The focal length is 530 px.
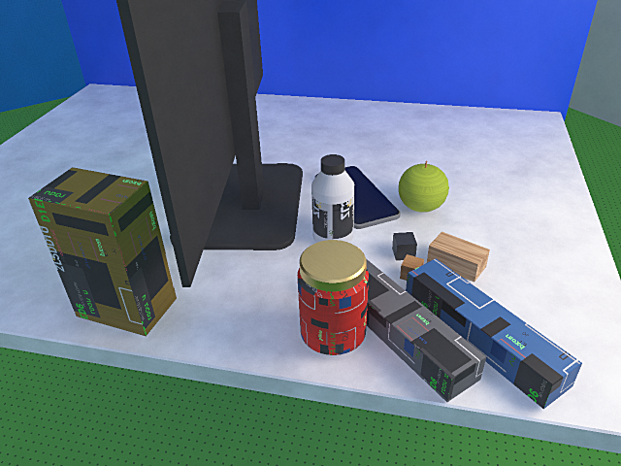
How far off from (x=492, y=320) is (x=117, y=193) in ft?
1.29

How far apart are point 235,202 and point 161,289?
220mm

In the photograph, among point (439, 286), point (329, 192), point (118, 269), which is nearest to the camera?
point (118, 269)

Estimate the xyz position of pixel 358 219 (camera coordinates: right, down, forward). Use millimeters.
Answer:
(67, -18, 742)

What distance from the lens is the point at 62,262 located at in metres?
0.56

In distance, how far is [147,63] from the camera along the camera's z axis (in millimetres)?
396

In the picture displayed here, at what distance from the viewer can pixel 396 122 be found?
1007mm

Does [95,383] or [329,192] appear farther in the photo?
[95,383]

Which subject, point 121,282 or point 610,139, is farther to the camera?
point 610,139

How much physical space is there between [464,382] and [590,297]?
0.720ft

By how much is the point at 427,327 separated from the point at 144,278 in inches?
11.75

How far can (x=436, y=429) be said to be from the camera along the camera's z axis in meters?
1.31

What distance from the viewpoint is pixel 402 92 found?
1.07 meters

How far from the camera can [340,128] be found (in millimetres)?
994

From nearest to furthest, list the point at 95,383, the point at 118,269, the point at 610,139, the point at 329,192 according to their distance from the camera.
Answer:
the point at 118,269
the point at 329,192
the point at 95,383
the point at 610,139

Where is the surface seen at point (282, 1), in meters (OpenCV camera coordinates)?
(-0.053, -0.440, 1.016)

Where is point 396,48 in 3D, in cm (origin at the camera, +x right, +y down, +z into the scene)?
(16.4, -35.3, 102.1)

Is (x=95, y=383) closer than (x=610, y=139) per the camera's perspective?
Yes

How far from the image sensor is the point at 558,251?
2.252 ft

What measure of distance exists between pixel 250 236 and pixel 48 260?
10.52 inches

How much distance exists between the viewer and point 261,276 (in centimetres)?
66.5

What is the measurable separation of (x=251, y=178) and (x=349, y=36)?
448 mm

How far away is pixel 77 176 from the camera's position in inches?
21.67
